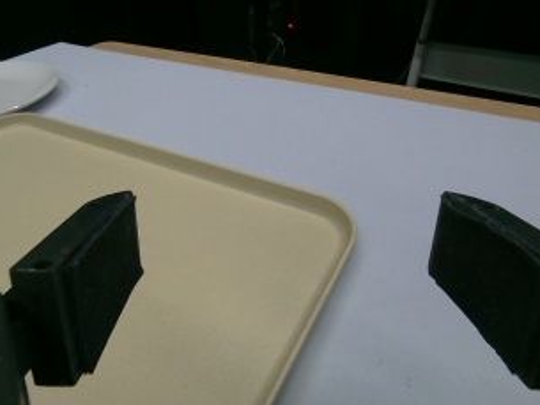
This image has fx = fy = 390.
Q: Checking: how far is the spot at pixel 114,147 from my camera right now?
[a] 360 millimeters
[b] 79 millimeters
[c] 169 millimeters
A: [a] 360 millimeters
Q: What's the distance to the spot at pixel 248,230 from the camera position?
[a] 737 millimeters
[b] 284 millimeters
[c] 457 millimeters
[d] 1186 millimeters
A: [b] 284 millimeters
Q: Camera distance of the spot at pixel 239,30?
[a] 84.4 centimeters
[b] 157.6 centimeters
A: [b] 157.6 centimeters
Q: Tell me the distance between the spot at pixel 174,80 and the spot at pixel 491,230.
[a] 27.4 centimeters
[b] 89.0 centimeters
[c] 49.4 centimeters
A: [c] 49.4 centimeters
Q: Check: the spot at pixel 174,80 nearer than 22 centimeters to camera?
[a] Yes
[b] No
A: [b] No
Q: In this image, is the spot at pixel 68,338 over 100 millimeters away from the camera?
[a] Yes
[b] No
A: [b] No
